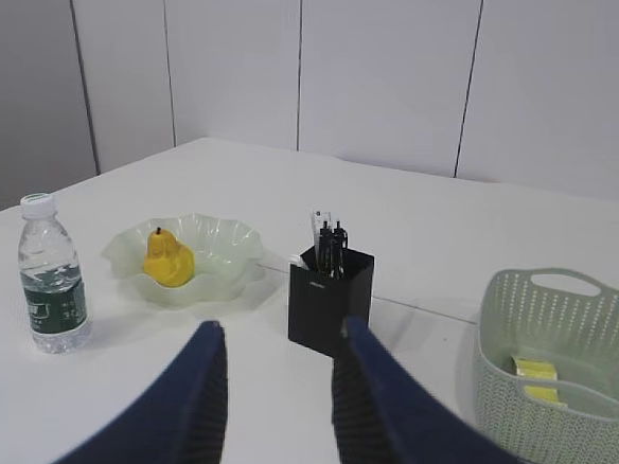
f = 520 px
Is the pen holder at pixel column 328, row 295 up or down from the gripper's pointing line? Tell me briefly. You'd move down.
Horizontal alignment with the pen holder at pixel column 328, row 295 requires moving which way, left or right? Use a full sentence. For alignment with the pen holder at pixel column 328, row 295, the direction of travel is right.
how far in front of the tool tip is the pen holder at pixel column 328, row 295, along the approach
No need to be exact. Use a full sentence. Ignoring sideways offset, the pen holder at pixel column 328, row 295 is ahead of the fingertips along the gripper's axis by 38 centimeters.
